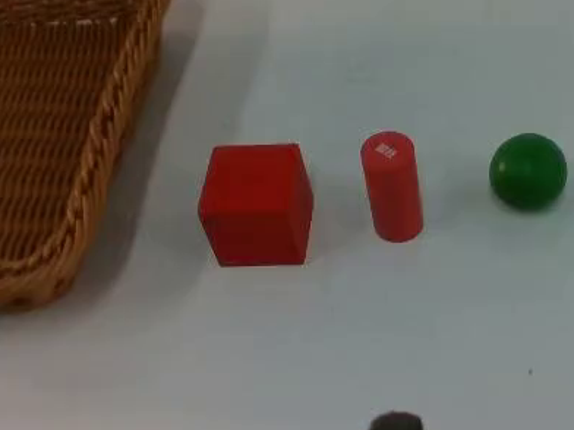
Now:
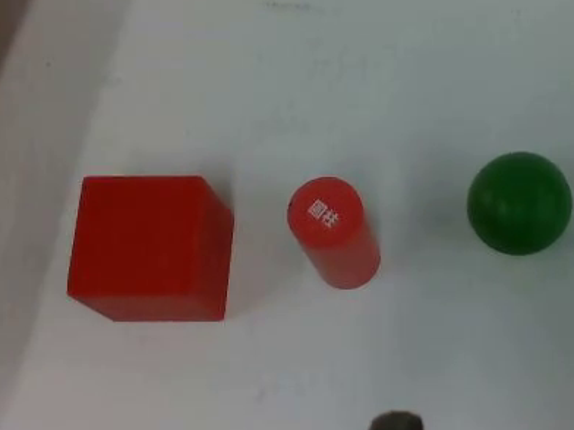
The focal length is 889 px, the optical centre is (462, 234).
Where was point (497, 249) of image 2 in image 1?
[510, 204]
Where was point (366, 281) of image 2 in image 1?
[413, 237]
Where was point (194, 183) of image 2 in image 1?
[292, 150]
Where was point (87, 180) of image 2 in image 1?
[215, 150]
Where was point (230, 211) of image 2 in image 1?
[311, 199]
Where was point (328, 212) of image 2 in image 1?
[390, 149]
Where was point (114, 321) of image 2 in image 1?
[223, 265]
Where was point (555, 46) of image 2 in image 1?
[552, 96]
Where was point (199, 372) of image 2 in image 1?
[284, 298]
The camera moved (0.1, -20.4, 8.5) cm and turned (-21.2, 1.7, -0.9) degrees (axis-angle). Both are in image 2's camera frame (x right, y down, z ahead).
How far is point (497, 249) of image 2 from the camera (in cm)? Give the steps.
Same point in image 1: (510, 204)
Lens distortion: small
Corrected for the turn = (510, 204) rotated by (21.2, -1.7, 0.9) degrees = (490, -145)
Disparity in y = -145 − 249 = -394 px
Pixels from centre = -145 − 234 = -379 px
Depth = (focal length × move down − pixels from centre × move ahead) ÷ disparity = (889 × (-20.4) − (-379) × 8.5) ÷ (-394) = (-18135.6 − (-3221.5)) ÷ (-394) = -14914.1 ÷ (-394) = 37.9 cm
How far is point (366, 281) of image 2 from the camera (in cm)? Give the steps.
Same point in image 1: (413, 237)
Lens distortion: small
Corrected for the turn = (413, 237) rotated by (21.2, -1.7, 0.9) degrees = (384, -109)
Disparity in y = -109 − 281 = -390 px
Pixels from centre = -109 − 234 = -343 px
Depth = (focal length × move down − pixels from centre × move ahead) ÷ disparity = (889 × (-20.4) − (-343) × 8.5) ÷ (-390) = (-18135.6 − (-2915.5)) ÷ (-390) = -15220.1 ÷ (-390) = 39.0 cm
